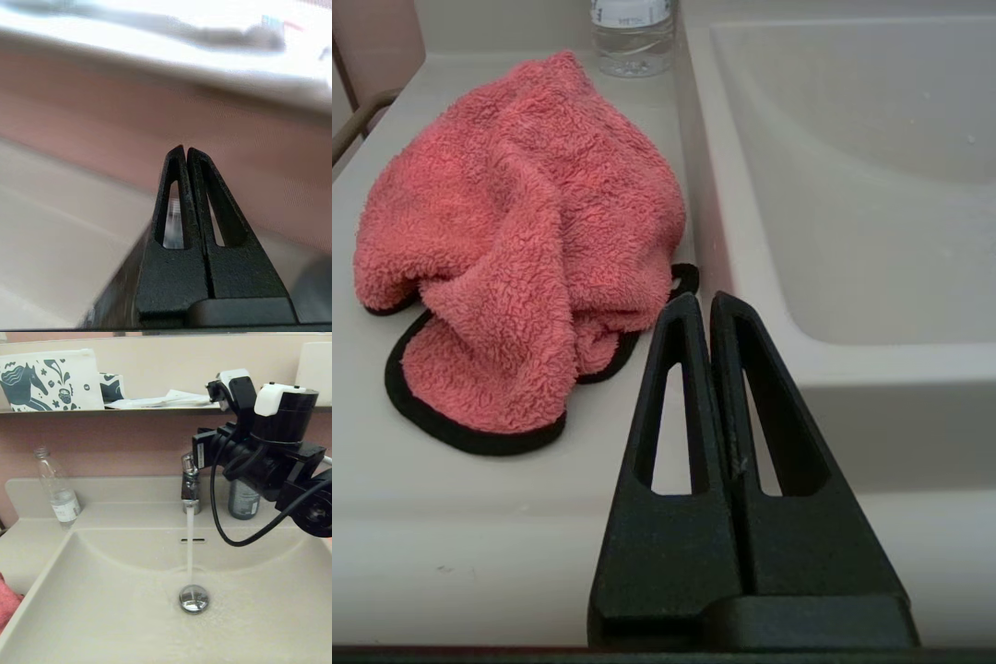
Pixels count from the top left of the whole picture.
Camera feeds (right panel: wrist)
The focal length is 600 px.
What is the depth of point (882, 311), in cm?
35.5
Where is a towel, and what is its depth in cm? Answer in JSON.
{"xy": [522, 231], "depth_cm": 21.0}
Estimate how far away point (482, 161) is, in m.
0.238
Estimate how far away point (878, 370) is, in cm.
16.9
